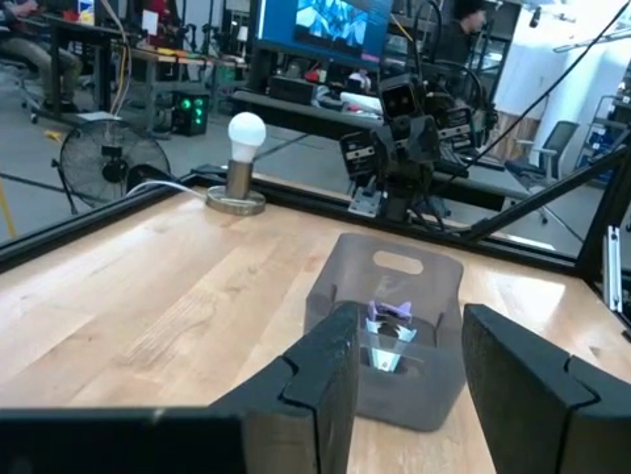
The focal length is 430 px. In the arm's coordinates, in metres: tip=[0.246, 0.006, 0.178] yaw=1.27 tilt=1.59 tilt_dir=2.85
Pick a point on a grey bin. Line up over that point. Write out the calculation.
Grey bin: pixel (408, 395)
Spot straight below the gripper: below the picture
Offset right in the picture ≈ 0.051 m
Offset up in the picture ≈ 0.168 m
Picture right, in the arm's axes = (cos(yaw), sin(yaw)) = (cos(1.27), sin(1.27)) = (0.296, 0.955)
Picture up, in the arm's axes = (-sin(yaw), cos(yaw)) = (-0.955, 0.296)
Move = offset right × picture right + offset up × picture up = 0.051 × (0.296, 0.955) + 0.168 × (-0.955, 0.296) = (-0.145, 0.098) m
Goal = tip + move = (0.246, 0.006) + (-0.145, 0.098) = (0.101, 0.104) m
Length of the move = √((-0.145)² + 0.098²) = 0.175 m
Lined up to begin with (within 0.02 m)? 0.175 ≥ 0.02, so no
